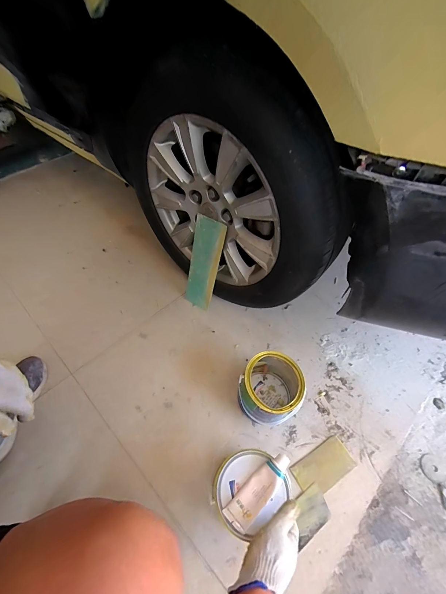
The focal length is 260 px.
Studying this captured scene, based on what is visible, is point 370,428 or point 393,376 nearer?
point 370,428

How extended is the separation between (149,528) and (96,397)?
592mm

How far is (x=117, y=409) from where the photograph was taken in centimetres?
73.9

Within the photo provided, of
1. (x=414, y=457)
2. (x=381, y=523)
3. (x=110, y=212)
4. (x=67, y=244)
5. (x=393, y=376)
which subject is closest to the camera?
(x=381, y=523)

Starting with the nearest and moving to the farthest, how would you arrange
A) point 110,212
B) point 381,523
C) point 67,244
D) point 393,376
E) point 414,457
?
point 381,523, point 414,457, point 393,376, point 67,244, point 110,212

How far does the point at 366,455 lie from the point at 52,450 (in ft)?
2.767

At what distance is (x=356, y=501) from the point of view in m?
0.637

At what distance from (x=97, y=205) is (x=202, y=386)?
1005 mm

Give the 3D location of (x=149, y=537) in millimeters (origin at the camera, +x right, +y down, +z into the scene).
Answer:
(-69, 226, 236)

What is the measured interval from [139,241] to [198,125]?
0.647m

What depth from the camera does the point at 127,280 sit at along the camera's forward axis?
102.1cm

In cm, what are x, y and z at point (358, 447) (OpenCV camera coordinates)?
(36.8, 41.4, 71.0)

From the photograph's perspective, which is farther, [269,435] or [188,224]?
[188,224]

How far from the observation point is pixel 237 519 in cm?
48.1

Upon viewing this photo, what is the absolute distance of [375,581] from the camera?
1.838ft

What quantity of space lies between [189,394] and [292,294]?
416mm

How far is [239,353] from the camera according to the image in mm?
853

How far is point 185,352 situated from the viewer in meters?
0.848

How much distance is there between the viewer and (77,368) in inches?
30.74

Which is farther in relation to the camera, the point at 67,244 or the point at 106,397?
the point at 67,244

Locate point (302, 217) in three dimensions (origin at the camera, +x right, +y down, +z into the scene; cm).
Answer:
(16.5, -16.4, 56.3)

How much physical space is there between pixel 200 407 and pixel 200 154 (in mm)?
690

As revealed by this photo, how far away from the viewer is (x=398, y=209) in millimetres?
381
